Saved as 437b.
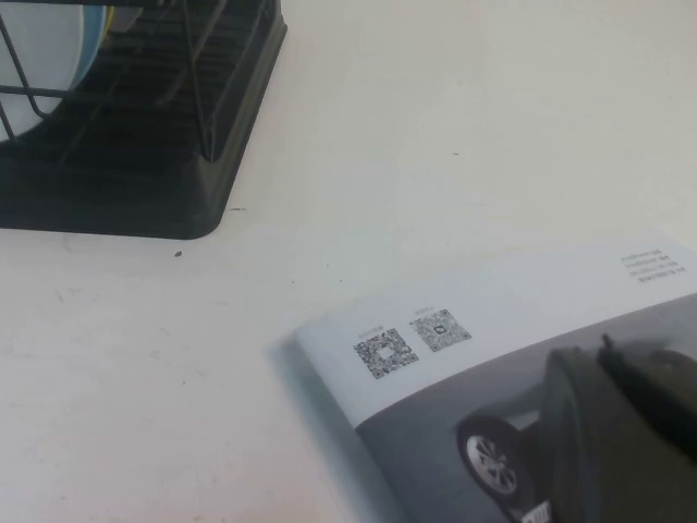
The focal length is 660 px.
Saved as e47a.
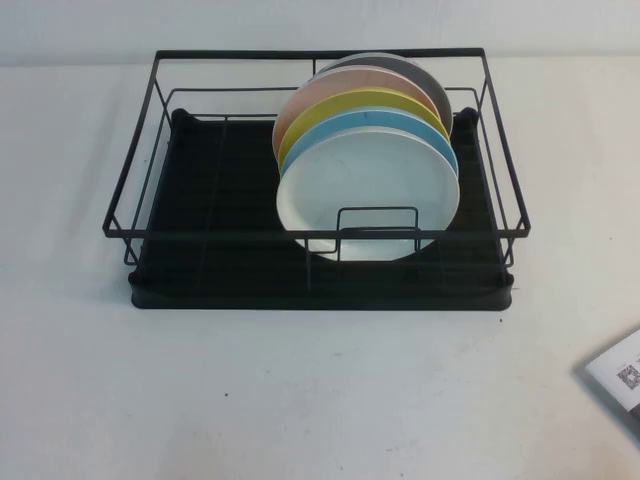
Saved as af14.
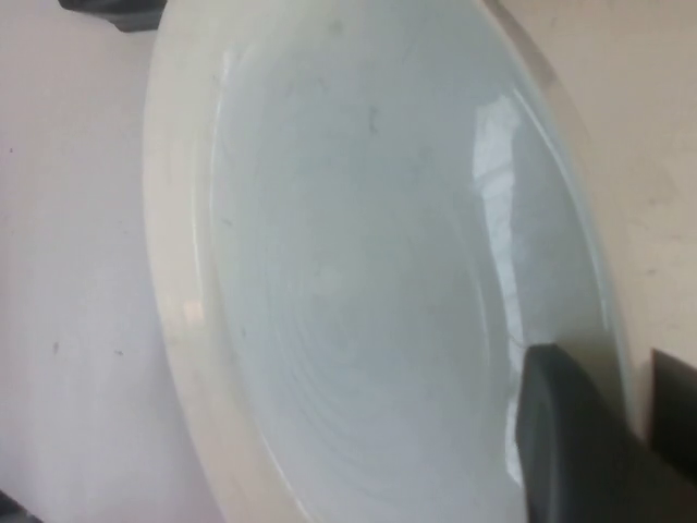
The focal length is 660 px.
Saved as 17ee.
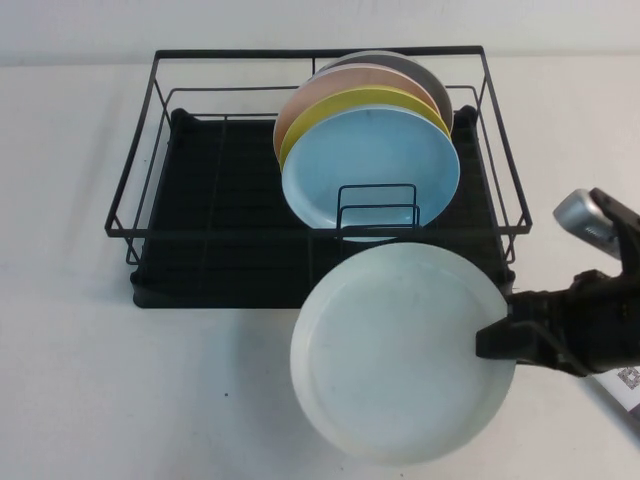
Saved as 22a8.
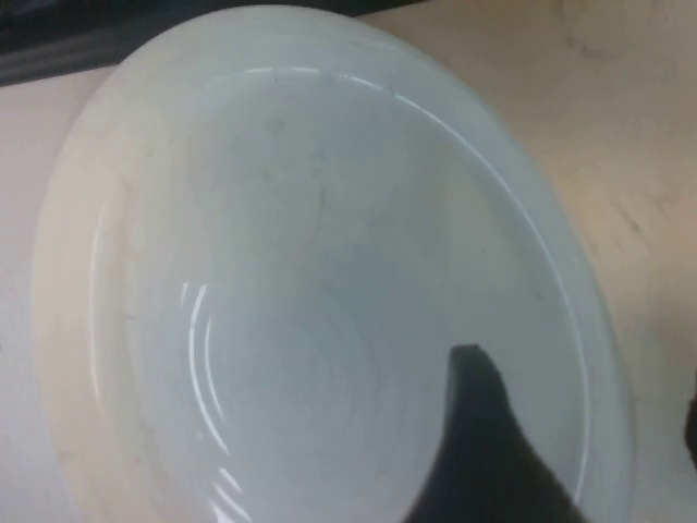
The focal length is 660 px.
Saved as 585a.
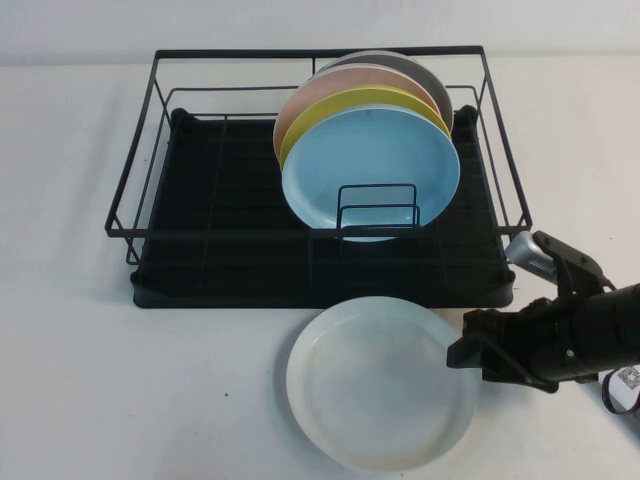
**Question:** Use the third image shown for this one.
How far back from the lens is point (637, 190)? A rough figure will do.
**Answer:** In camera coordinates, point (637, 190) has a depth of 23 centimetres.

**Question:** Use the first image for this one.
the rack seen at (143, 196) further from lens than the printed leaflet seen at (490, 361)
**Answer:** yes

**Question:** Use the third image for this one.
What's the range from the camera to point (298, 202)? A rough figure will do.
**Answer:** The depth of point (298, 202) is 20 centimetres.

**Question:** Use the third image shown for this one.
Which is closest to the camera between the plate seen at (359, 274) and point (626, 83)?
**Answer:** For the plate seen at (359, 274) versus point (626, 83), closer to the camera is the plate seen at (359, 274).

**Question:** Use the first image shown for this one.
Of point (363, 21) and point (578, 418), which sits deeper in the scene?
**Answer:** Given point (363, 21) and point (578, 418), the farther one from the lens is point (363, 21).

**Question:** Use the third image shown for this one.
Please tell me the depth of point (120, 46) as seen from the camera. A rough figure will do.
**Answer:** From where the picture was taken, point (120, 46) is about 43 centimetres away.

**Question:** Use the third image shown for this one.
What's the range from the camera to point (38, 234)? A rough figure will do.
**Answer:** Point (38, 234) is at a depth of 50 centimetres.

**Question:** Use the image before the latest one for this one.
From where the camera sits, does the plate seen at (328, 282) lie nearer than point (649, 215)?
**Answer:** no

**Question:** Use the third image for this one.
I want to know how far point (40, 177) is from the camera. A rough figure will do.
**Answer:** Point (40, 177) appears at a camera distance of 50 centimetres.

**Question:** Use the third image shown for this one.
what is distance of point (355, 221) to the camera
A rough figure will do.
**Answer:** Seen from the camera, point (355, 221) lies at a depth of 19 centimetres.

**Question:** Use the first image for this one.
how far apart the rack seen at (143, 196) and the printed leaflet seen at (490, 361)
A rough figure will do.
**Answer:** Measured point to point, the rack seen at (143, 196) and the printed leaflet seen at (490, 361) are 19 centimetres apart.

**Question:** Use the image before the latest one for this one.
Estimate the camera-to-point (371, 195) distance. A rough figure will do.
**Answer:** Point (371, 195) lies at roughly 17 centimetres from the camera.

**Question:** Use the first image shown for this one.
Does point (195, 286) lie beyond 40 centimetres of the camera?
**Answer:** no

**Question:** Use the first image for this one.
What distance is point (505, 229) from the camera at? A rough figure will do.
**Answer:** Point (505, 229) sits 36 centimetres from the camera.

